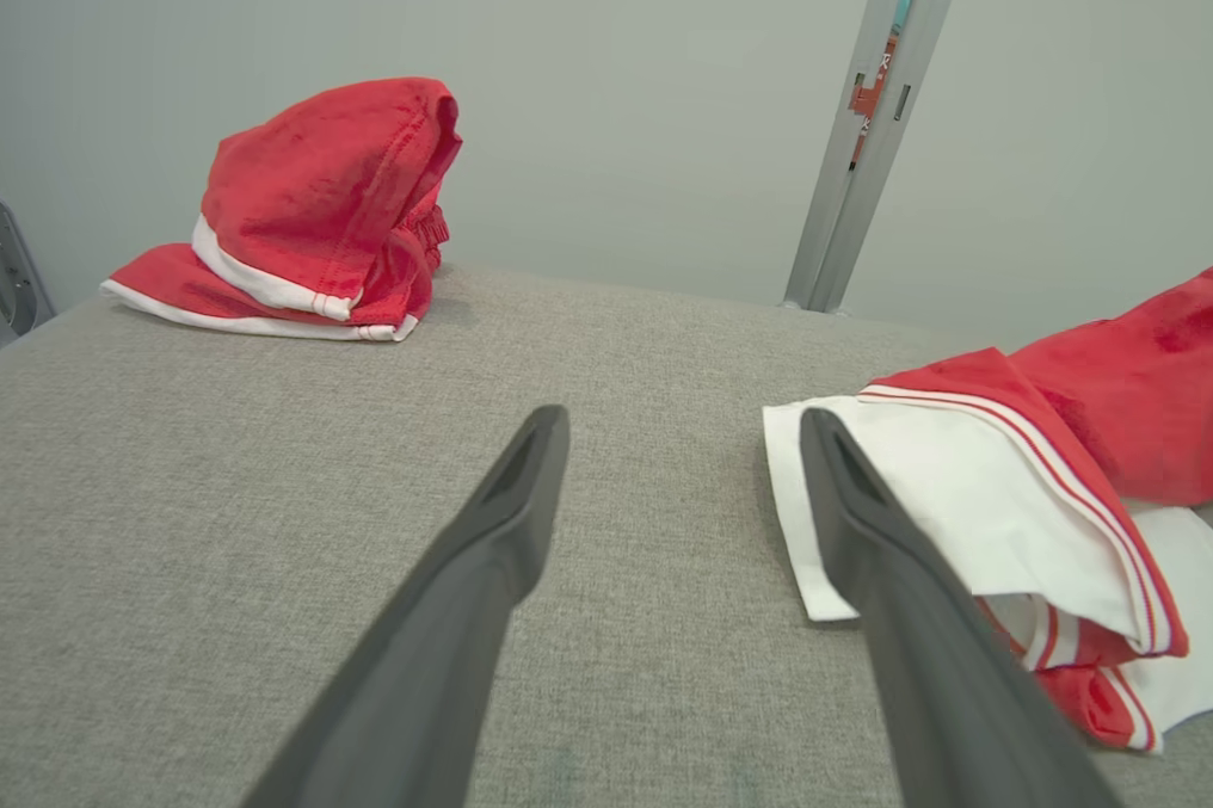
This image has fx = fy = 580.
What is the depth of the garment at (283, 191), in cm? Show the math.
Real size ≈ 11.1 cm
Endpoints: (273, 334), (289, 108)
Size in the image = √((289 - 273)² + (334 - 108)²) = 227 px
Distance from the camera = focal length × real size / size in the image = 580 × 11.1 / 227 = 28.4 cm
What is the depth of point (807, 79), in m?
0.597
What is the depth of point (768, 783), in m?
0.158
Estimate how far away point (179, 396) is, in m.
0.248
